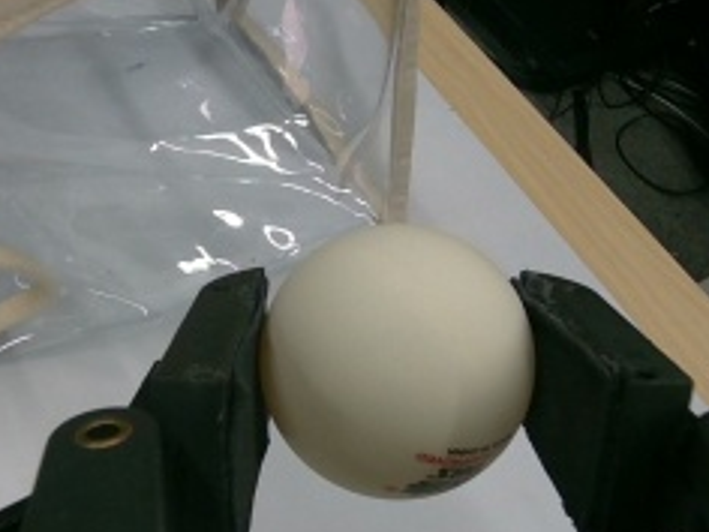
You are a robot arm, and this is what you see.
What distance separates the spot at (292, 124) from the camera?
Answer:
40.3 centimetres
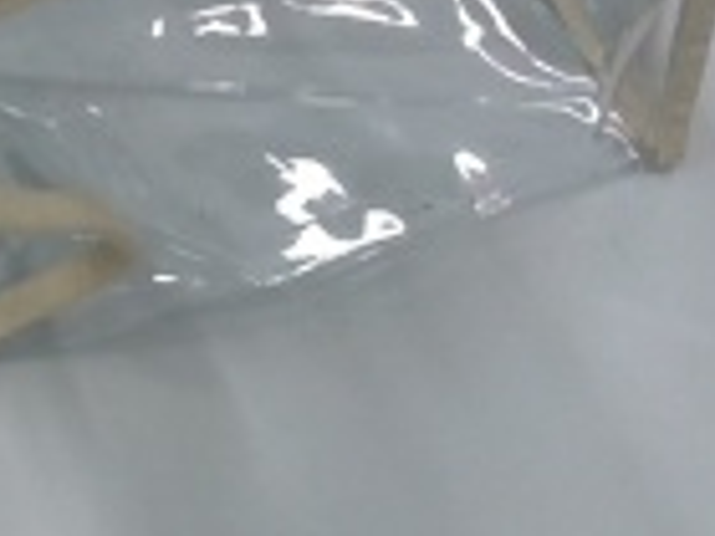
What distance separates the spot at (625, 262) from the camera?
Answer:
34.9 centimetres
